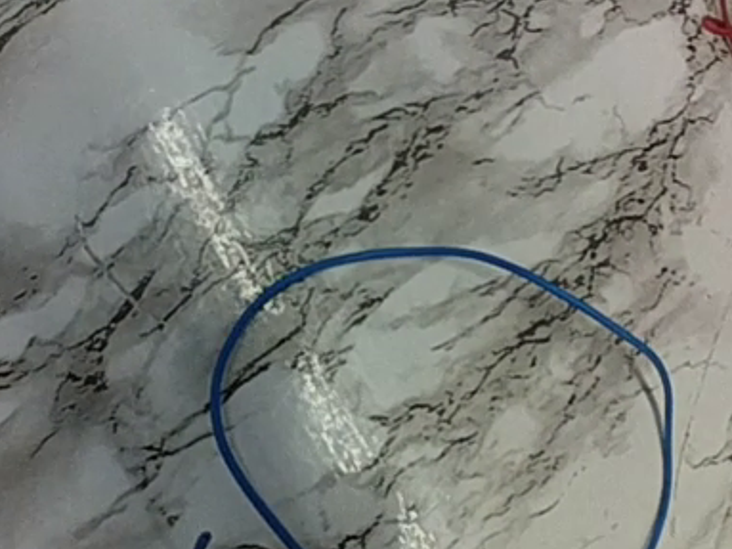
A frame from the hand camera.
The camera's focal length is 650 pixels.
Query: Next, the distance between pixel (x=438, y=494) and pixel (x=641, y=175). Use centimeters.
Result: 9.3 centimetres
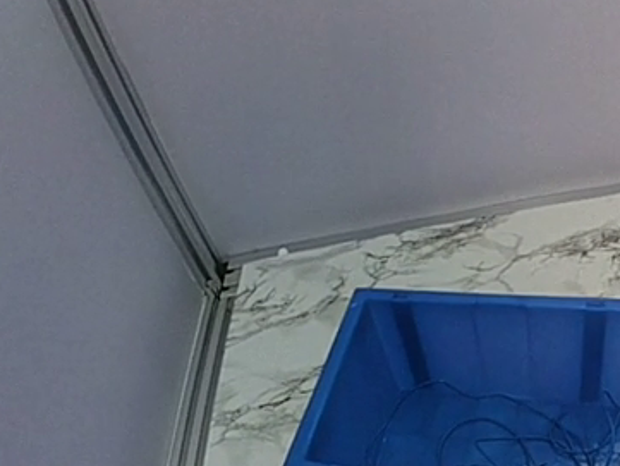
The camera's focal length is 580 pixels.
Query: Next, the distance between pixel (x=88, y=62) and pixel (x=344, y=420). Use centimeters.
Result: 42.3 centimetres
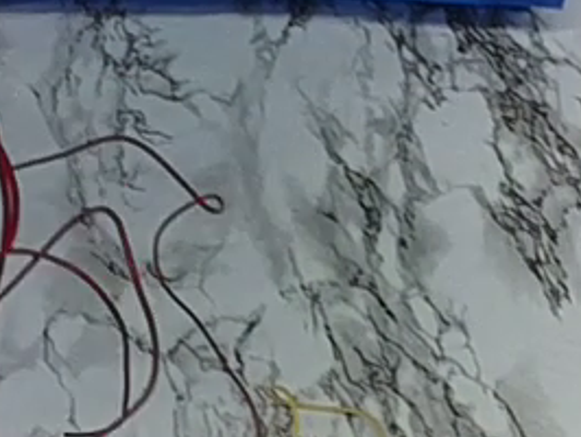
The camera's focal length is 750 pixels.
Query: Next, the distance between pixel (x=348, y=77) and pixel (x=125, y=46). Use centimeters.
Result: 12.6 centimetres
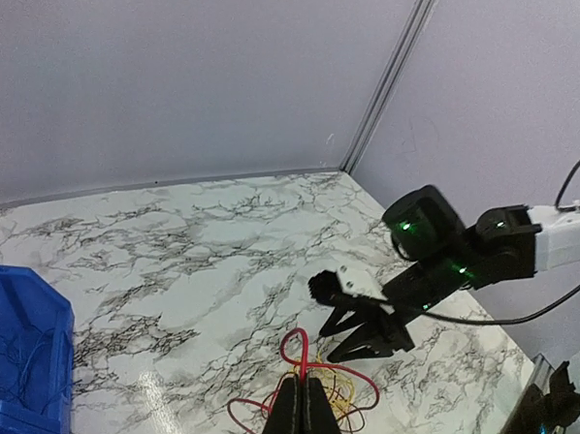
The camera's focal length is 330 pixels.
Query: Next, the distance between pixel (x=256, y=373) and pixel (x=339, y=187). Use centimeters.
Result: 54.2 centimetres
